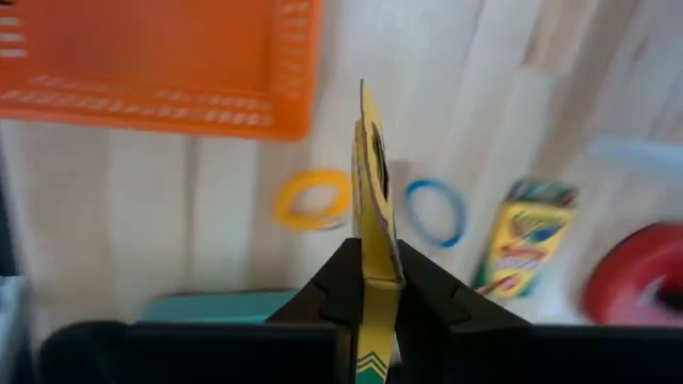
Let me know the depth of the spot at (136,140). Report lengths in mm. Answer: 211 millimeters
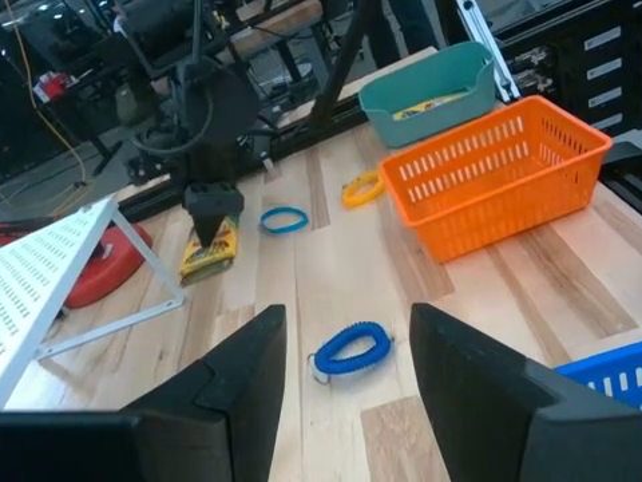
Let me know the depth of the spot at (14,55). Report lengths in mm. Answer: 3681 millimeters
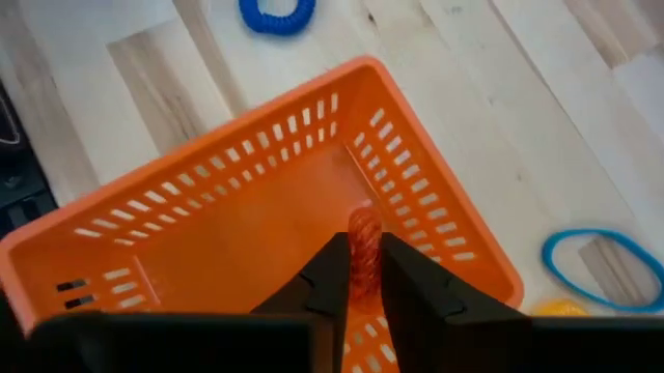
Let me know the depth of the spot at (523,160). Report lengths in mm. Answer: 196 millimeters
